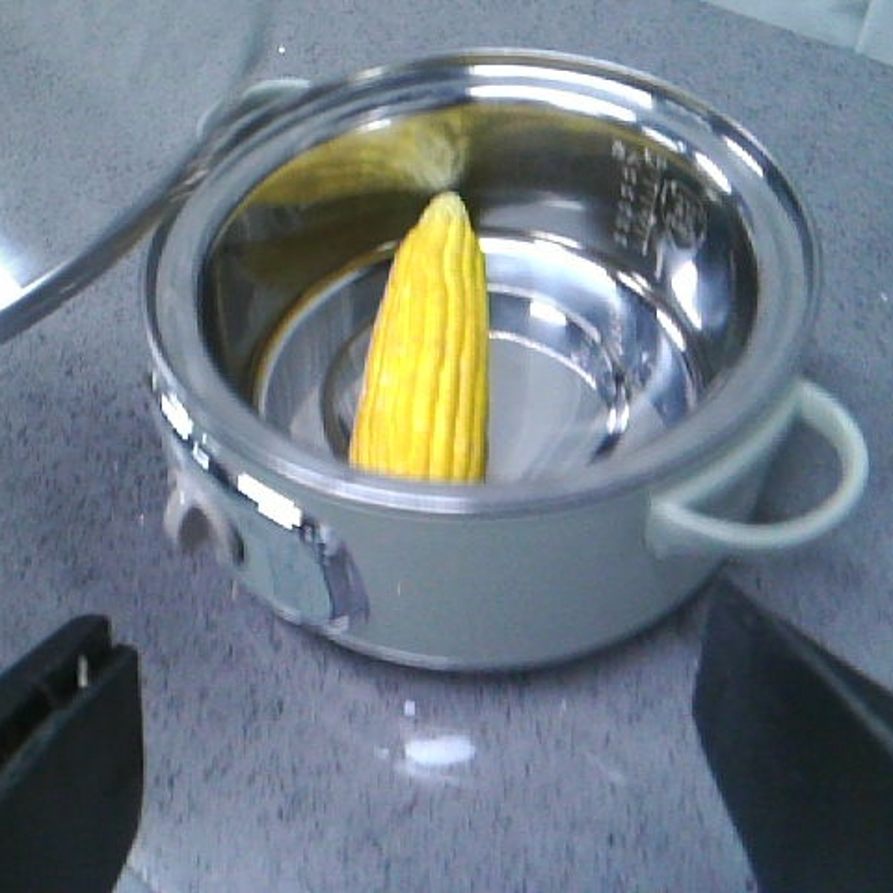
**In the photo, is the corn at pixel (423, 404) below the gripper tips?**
no

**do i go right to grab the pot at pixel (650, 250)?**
yes

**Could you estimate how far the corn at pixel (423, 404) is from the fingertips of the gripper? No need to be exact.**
23 cm

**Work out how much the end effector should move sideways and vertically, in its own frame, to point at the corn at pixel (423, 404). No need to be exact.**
right 1 cm; down 4 cm

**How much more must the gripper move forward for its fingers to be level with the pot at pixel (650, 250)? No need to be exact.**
30 cm

